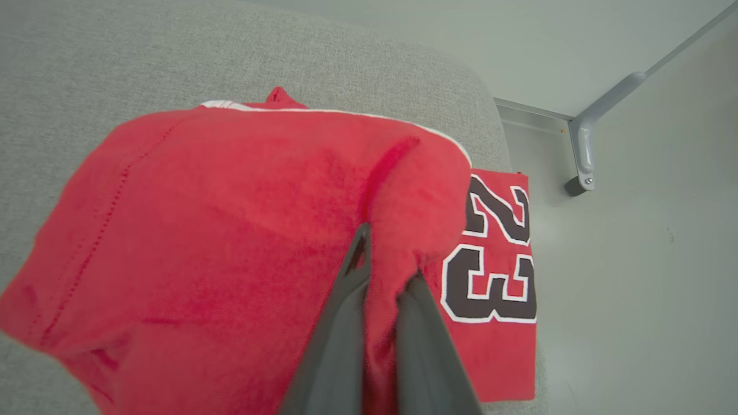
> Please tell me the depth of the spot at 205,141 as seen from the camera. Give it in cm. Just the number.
13.5
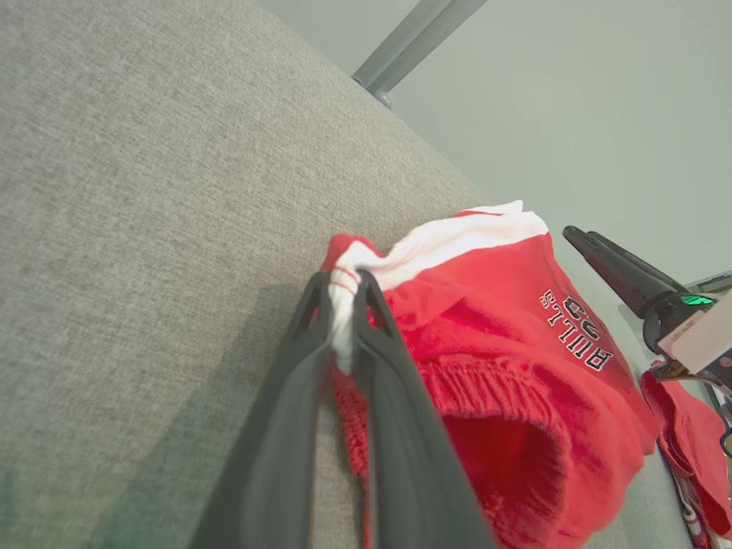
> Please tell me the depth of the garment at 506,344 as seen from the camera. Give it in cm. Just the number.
13.3
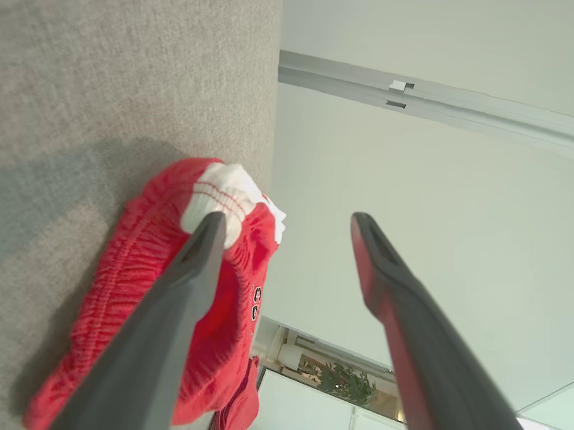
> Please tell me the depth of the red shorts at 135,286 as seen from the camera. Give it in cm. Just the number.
12.5
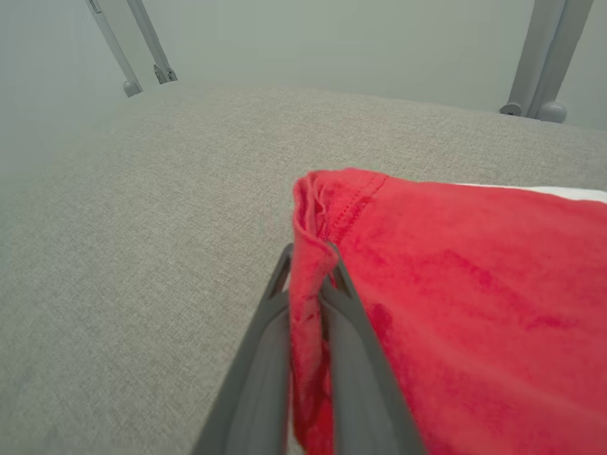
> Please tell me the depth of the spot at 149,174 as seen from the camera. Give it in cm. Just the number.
29.6
